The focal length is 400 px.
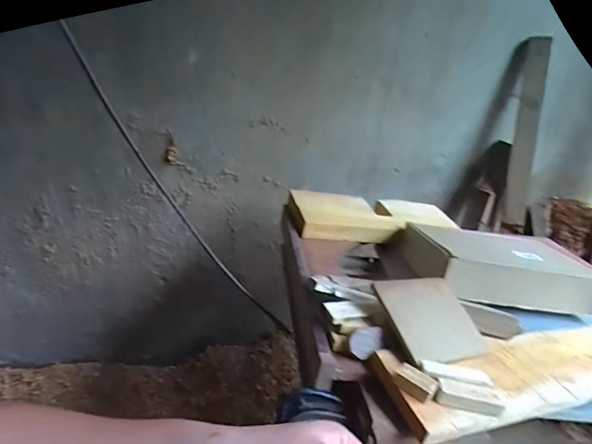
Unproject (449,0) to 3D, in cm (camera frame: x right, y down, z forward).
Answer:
(34.5, -49.6, 88.9)

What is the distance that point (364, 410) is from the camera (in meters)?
0.485

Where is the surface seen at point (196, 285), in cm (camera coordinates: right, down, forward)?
(-29.1, 18.5, 115.8)

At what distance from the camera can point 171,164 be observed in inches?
39.19

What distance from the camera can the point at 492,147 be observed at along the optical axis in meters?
1.078

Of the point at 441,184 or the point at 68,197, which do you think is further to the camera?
the point at 441,184

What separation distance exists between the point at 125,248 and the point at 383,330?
86.3 centimetres

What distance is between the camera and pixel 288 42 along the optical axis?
32.34 inches

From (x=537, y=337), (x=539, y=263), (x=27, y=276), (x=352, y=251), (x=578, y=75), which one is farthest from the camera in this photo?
(x=27, y=276)

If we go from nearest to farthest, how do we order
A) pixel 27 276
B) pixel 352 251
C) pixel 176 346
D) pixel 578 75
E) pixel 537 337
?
pixel 537 337 < pixel 352 251 < pixel 578 75 < pixel 27 276 < pixel 176 346

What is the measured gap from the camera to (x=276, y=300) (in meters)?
1.108

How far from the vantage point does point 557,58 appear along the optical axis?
37.45 inches

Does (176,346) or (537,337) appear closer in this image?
(537,337)

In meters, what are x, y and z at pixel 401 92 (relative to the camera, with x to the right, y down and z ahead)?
(0.265, -0.326, 1.000)

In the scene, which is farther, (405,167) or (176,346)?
(176,346)

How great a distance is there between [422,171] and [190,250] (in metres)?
0.687

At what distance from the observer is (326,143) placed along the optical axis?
1.033m

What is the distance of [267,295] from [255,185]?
310 mm

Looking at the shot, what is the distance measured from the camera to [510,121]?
1.042 meters

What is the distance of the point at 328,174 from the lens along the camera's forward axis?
107.8cm

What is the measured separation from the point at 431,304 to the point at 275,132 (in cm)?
60.3

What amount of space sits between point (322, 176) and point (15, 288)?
91.4 cm

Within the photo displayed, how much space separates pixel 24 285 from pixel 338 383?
40.67 inches
